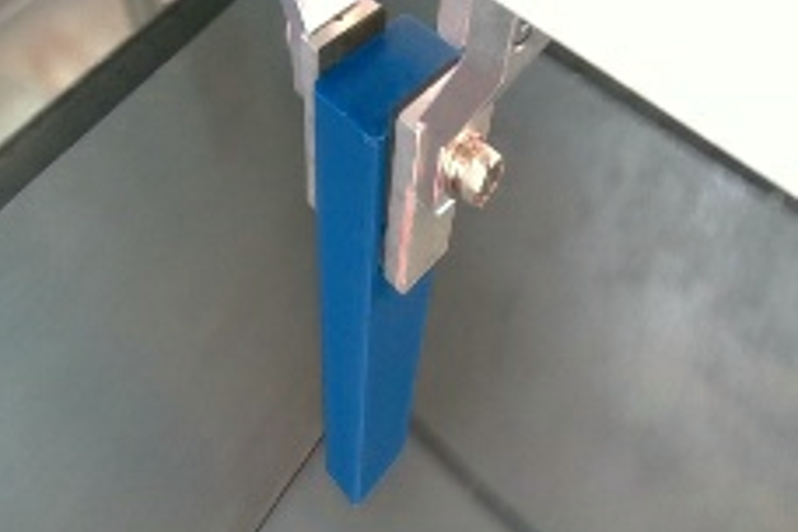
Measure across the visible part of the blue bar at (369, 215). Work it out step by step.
Real size ~ 15.0 cm
Edges: (339, 482), (392, 23)
Size in pixels = sqrt((392 - 339)**2 + (482 - 23)**2) = 462 px
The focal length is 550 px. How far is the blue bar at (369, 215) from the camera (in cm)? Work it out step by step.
Distance = focal length * real size / size in pixels = 550 * 15.0 / 462 = 17.9 cm
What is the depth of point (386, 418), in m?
0.211
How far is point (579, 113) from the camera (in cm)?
33.2
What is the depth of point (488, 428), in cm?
37.0
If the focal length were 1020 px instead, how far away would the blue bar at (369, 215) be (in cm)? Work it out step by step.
Distance = focal length * real size / size in pixels = 1020 * 15.0 / 462 = 33.1 cm
